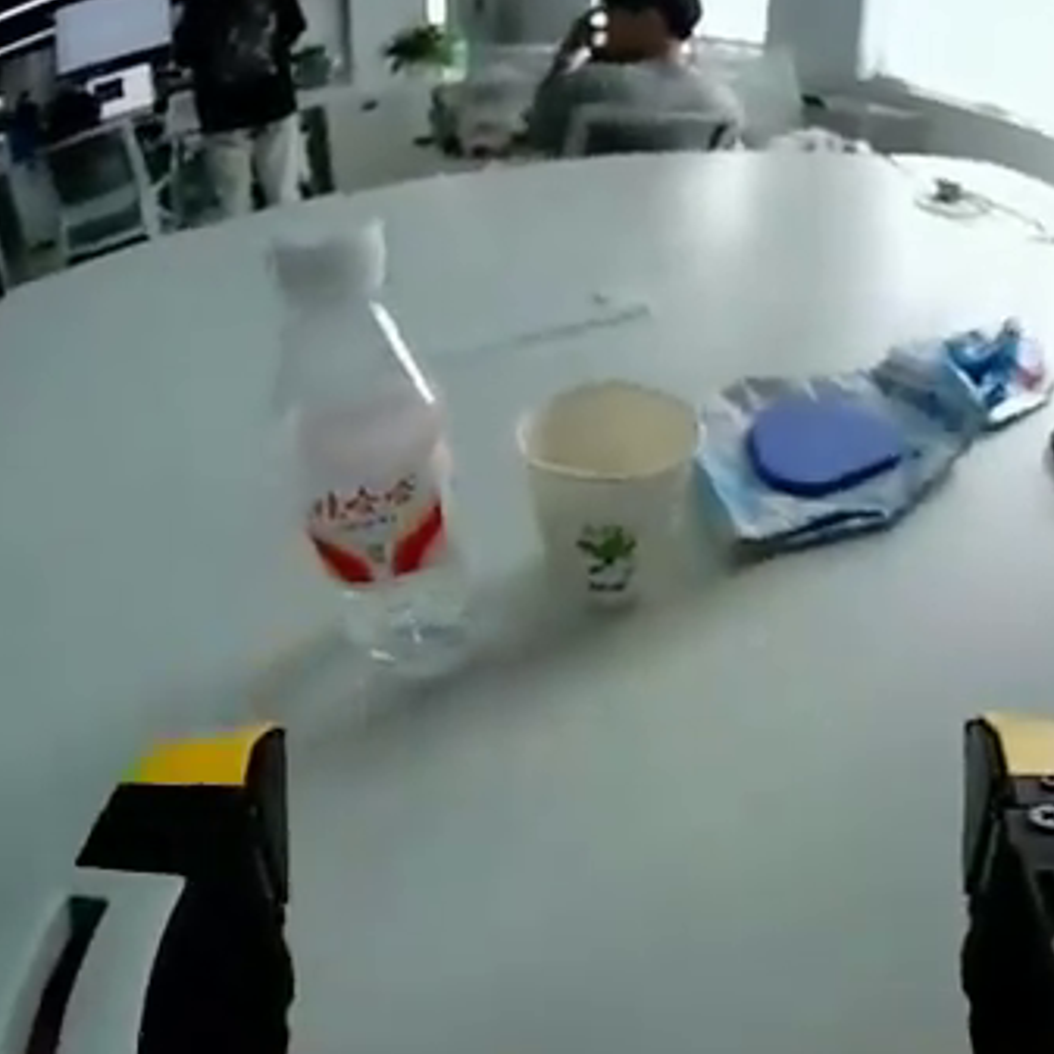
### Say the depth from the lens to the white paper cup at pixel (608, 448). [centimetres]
about 28.8 centimetres

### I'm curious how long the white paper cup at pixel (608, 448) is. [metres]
about 0.096 metres

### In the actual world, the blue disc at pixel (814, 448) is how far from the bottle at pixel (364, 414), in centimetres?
about 26.4 centimetres

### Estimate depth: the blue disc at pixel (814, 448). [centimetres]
about 36.8 centimetres

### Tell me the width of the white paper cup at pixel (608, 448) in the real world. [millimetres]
about 57 millimetres

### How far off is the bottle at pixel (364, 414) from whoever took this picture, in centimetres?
about 18.3 centimetres

